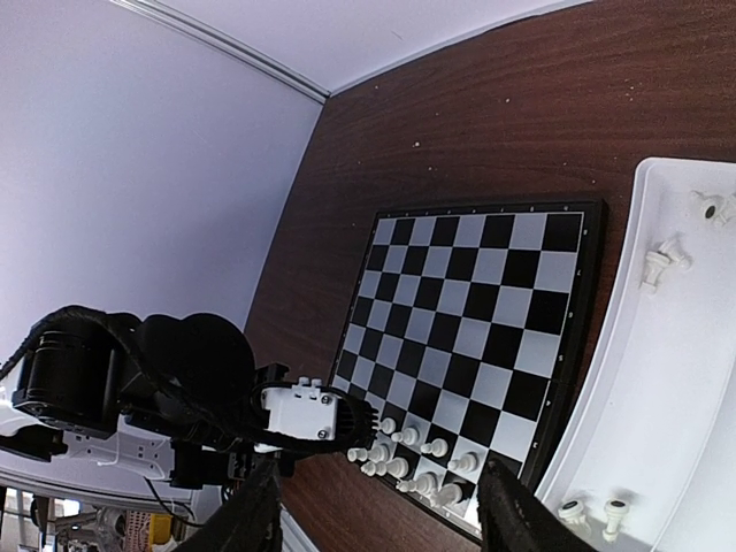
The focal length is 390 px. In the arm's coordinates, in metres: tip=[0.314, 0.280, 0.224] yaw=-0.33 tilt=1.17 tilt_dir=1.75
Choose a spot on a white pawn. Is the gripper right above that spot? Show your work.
White pawn: at (466, 465)
Going straight down, the gripper lands at: (611, 452)
Gap right in the picture ≈ -0.109 m
Gap up in the picture ≈ 0.007 m, ignoring height (the point only appears below the landing spot because of the viewpoint)
Picture right, in the arm's axes = (cos(yaw), sin(yaw)) = (cos(-0.33), sin(-0.33)) = (0.946, -0.324)
Picture up, in the arm's axes = (-sin(yaw), cos(yaw)) = (0.324, 0.946)
Move = gap right × picture right + gap up × picture up = -0.109 × (0.946, -0.324) + 0.007 × (0.324, 0.946) = (-0.101, 0.042) m
New position = tip + move = (0.314, 0.280) + (-0.101, 0.042) = (0.213, 0.322) m
Distance to move = √((-0.101)² + 0.042²) = 0.109 m
Lined up (within 0.02 m)? 0.109 ≥ 0.02, so no
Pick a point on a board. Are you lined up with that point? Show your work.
Board: at (464, 336)
Going straight down, the gripper lands at: (611, 452)
Gap right in the picture ≈ -0.103 m
Gap up in the picture ≈ 0.115 m
Picture right, in the arm's axes = (cos(yaw), sin(yaw)) = (cos(-0.33), sin(-0.33)) = (0.946, -0.324)
Picture up, in the arm's axes = (-sin(yaw), cos(yaw)) = (0.324, 0.946)
Move = gap right × picture right + gap up × picture up = -0.103 × (0.946, -0.324) + 0.115 × (0.324, 0.946) = (-0.060, 0.142) m
New position = tip + move = (0.314, 0.280) + (-0.060, 0.142) = (0.254, 0.422) m
Distance to move = √((-0.060)² + 0.142²) = 0.154 m
Lined up (within 0.02 m)? 0.154 ≥ 0.02, so no
